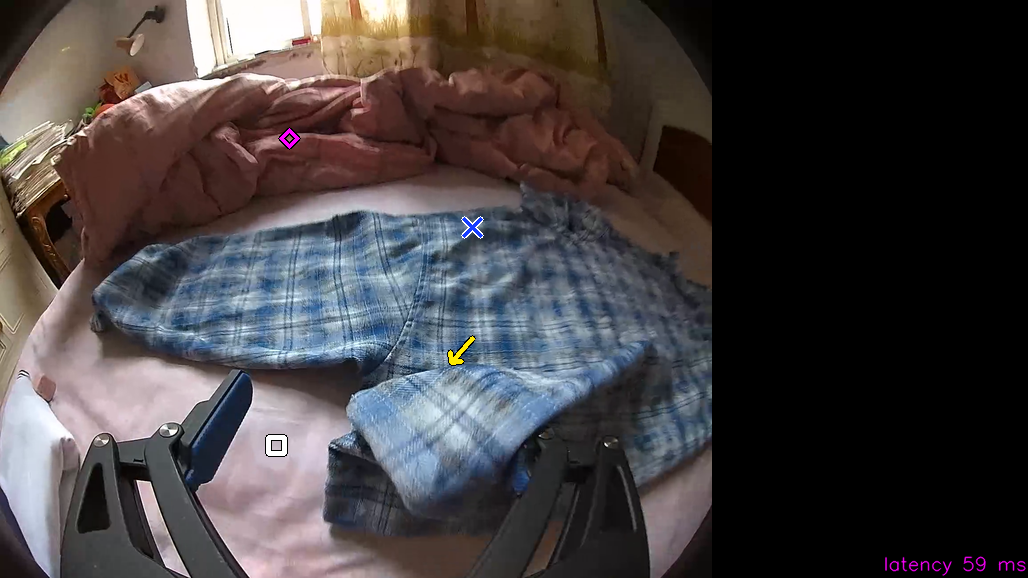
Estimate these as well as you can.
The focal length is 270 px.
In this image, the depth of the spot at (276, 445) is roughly 6.8 in.
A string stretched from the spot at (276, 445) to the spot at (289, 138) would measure 17.4 in.
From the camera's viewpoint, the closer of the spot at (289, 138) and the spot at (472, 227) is the spot at (472, 227).
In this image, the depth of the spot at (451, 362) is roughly 8.3 in.
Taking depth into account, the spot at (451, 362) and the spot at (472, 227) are 7.8 in apart.
